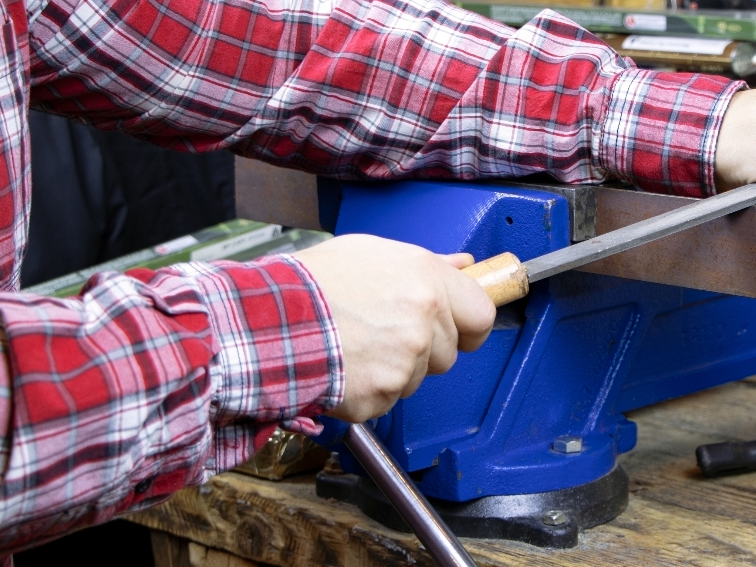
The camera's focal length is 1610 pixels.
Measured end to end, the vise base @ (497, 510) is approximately 24 cm.
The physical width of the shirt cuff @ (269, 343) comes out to 10 cm.
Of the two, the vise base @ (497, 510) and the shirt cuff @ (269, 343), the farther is the vise base.
